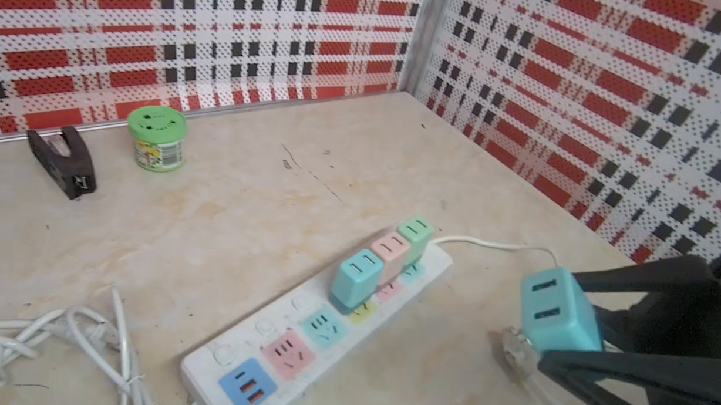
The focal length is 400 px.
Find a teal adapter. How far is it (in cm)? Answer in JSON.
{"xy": [558, 313], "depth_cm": 19.6}
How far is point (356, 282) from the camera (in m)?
0.340
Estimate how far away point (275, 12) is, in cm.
65.0
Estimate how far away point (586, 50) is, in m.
0.614
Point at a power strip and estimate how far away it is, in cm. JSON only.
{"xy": [256, 367], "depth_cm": 31.7}
